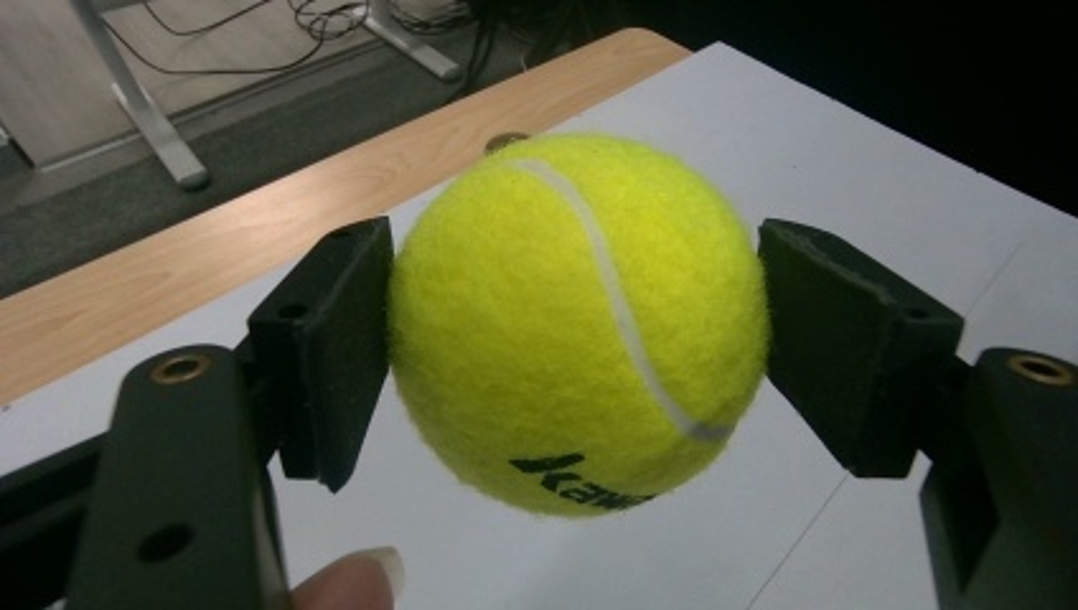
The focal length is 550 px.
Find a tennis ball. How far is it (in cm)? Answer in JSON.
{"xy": [578, 308], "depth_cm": 6.5}
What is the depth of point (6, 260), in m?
1.19
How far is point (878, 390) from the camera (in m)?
0.08
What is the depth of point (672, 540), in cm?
24.6
